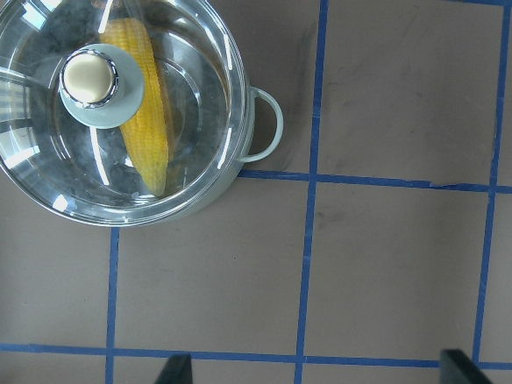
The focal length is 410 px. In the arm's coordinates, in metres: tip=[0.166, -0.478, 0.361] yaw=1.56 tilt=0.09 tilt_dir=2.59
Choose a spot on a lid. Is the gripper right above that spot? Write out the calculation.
Lid: at (88, 83)
Spot straight below the gripper: (280, 251)
Offset right in the picture ≈ -0.149 m
Offset up in the picture ≈ 0.154 m
Picture right, in the arm's axes = (cos(yaw), sin(yaw)) = (cos(1.56), sin(1.56)) = (0.011, 1.000)
Picture up, in the arm's axes = (-sin(yaw), cos(yaw)) = (-1.000, 0.011)
Move = offset right × picture right + offset up × picture up = -0.149 × (0.011, 1.000) + 0.154 × (-1.000, 0.011) = (-0.156, -0.147) m
Target = tip + move = (0.166, -0.478) + (-0.156, -0.147) = (0.010, -0.625) m
Length of the move = √((-0.156)² + (-0.147)²) = 0.214 m
Lined up (within 0.02 m)? 0.214 ≥ 0.02, so no
